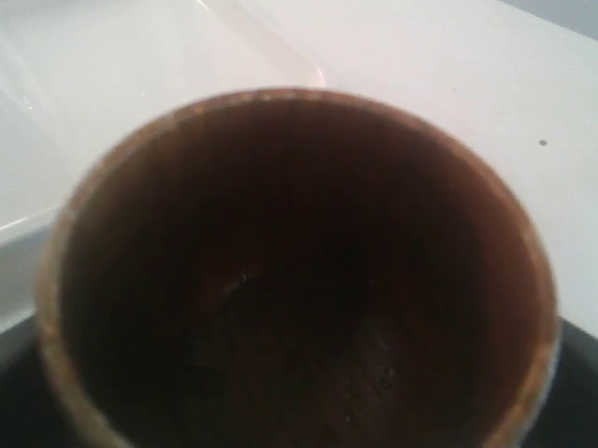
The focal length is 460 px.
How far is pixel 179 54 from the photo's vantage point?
21.6 cm

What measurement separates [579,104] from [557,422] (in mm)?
171

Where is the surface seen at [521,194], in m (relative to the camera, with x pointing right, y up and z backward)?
(0.083, 0.003, -0.171)

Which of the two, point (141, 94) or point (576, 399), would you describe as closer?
point (576, 399)

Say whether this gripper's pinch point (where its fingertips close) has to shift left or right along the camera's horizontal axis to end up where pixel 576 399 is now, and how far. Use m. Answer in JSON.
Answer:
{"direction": "right", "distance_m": 0.049}

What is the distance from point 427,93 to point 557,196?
2.81 inches

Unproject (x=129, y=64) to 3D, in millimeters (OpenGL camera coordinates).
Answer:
(-76, 62, -208)

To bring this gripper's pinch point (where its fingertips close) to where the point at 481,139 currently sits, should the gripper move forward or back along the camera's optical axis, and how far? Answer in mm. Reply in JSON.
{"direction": "forward", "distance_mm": 71}

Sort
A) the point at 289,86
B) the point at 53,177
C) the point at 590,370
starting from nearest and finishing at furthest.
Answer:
the point at 590,370 → the point at 53,177 → the point at 289,86

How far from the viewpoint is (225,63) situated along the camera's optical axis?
21.4cm

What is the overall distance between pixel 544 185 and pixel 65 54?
210mm

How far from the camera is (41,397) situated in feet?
0.283

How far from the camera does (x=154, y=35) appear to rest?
0.741 ft

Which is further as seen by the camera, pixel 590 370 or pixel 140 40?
pixel 140 40

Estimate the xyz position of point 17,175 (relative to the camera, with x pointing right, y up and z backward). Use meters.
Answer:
(-0.096, 0.009, -0.160)

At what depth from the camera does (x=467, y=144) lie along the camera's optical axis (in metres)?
0.188

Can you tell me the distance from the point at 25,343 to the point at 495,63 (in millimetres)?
230

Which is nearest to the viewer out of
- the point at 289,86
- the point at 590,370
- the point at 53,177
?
the point at 590,370

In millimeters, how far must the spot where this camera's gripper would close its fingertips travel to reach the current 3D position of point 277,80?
125

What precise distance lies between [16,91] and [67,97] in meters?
0.021

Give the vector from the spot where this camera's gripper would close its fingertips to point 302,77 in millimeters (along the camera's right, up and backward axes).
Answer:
(0, 91, -90)

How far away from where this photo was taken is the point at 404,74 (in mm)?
219

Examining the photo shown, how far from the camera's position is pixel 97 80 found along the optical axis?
0.652 ft

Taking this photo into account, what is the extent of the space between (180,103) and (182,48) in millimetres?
43

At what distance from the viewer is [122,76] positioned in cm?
20.2

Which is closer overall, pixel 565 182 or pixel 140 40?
pixel 565 182

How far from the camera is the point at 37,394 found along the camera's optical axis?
8.5 cm
